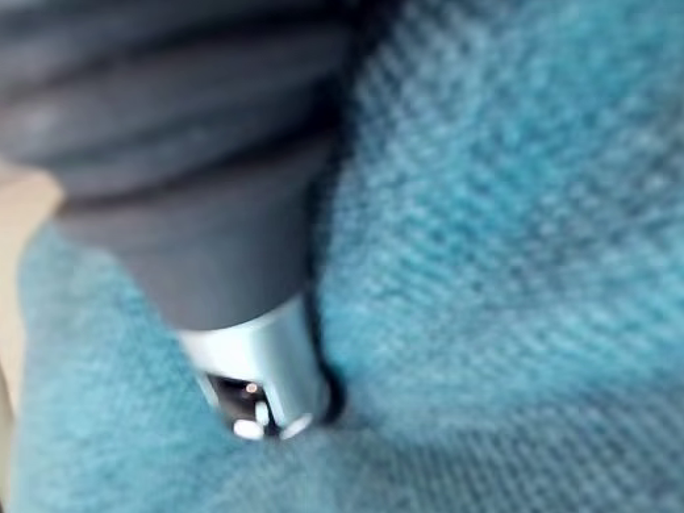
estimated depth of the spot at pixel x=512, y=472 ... 2.8 inches
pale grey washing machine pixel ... not in view
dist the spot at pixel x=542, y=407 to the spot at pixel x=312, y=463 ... 1.7 inches
